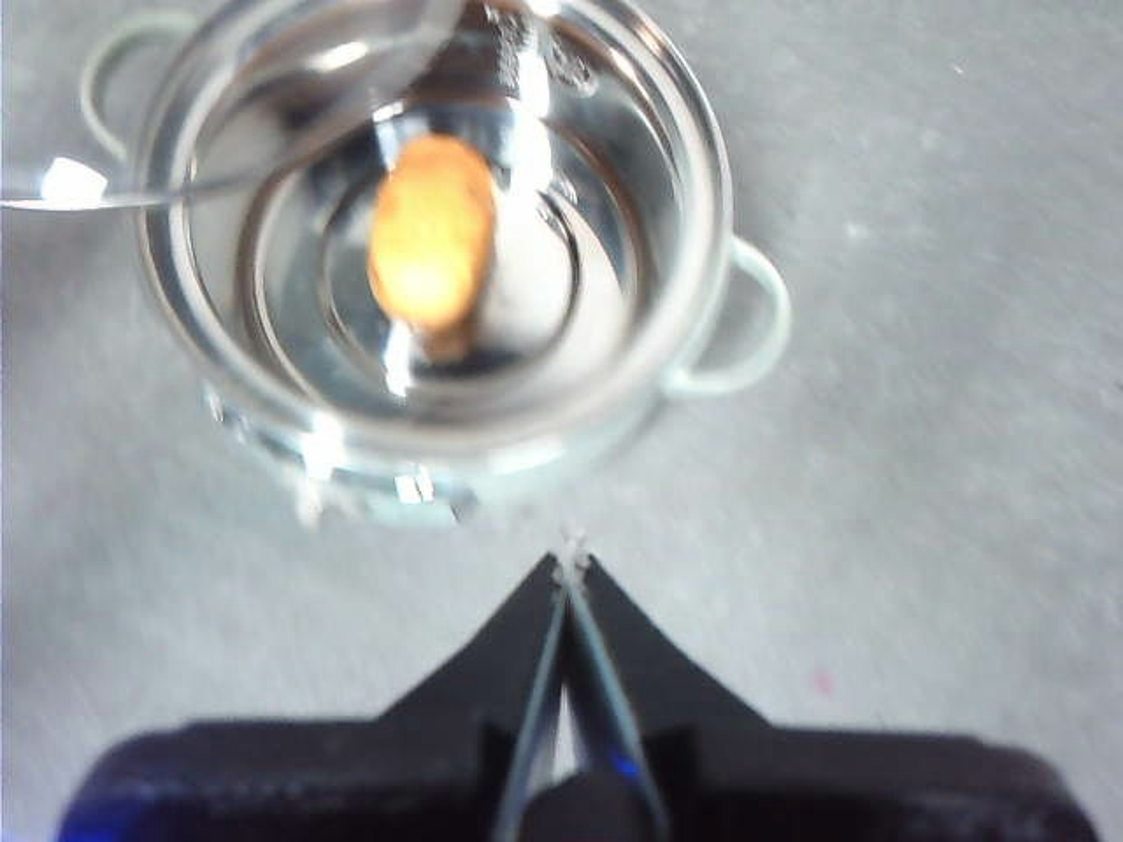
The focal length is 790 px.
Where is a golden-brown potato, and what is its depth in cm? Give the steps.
Pixel: (432, 228)
Endpoints: (367, 235), (493, 235)
Size in pixels = 493 - 367 = 126 px
Actual size: about 5.7 cm
Distance from the camera = focal length * actual size / size in pixels = 790 * 5.7 / 126 = 35.7 cm
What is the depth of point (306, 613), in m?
0.406
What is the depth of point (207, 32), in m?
0.333
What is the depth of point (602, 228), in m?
0.422
